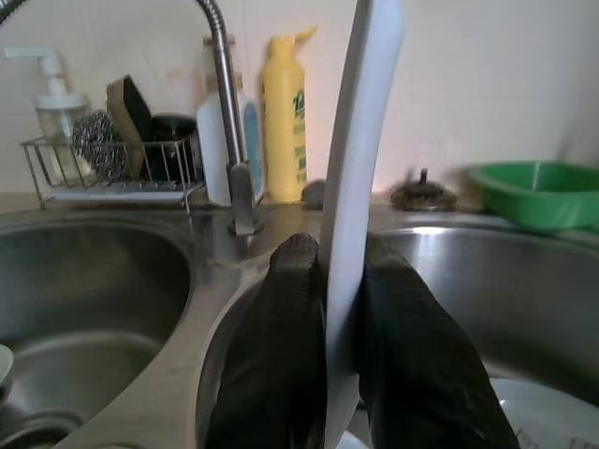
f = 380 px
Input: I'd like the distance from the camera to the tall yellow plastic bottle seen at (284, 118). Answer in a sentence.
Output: Relative to the camera, the tall yellow plastic bottle seen at (284, 118) sits at a depth of 422 millimetres.
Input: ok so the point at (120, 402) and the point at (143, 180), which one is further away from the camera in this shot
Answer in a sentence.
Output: In this photo, of the point at (120, 402) and the point at (143, 180), the more distant one is the point at (143, 180).
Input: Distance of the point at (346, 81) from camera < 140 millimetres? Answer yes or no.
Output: Yes
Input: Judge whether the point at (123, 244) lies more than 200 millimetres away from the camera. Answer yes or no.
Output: Yes
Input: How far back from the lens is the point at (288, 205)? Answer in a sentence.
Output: The distance from the camera to the point at (288, 205) is 466 millimetres.
